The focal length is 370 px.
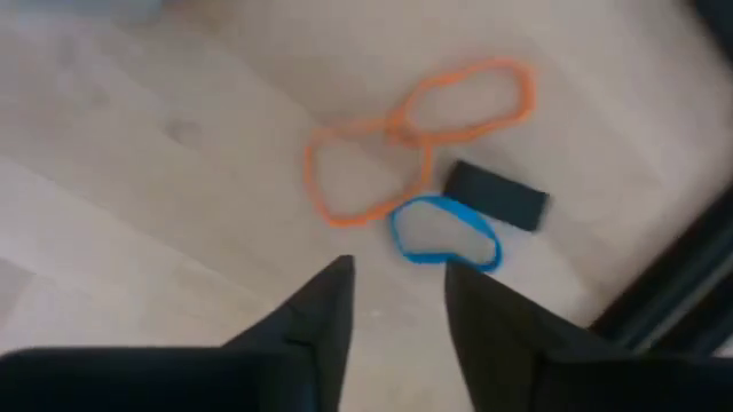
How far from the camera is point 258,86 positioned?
0.167m

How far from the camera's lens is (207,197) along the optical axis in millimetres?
179

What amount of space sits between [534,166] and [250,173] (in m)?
0.149

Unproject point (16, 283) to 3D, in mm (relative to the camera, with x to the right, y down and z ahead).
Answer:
(-169, 36, 176)

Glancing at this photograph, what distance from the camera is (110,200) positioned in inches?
6.76

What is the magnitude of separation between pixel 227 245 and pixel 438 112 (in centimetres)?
12.5

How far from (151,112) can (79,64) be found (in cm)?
3.2

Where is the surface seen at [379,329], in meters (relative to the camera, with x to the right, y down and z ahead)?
(0.006, 0.071, 0.218)

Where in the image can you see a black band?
(494, 191)

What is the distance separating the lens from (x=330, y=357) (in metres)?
0.068

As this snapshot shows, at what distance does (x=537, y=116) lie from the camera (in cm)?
19.3

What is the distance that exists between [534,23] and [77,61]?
0.204 meters

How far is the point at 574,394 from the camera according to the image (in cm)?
5.1

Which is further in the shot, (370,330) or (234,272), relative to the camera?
(370,330)

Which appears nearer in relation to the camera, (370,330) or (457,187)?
(457,187)

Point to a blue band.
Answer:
(446, 229)

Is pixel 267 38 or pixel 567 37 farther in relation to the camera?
pixel 567 37

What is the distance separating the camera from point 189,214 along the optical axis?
18.0 centimetres

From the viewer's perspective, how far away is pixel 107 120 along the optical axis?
0.529 feet
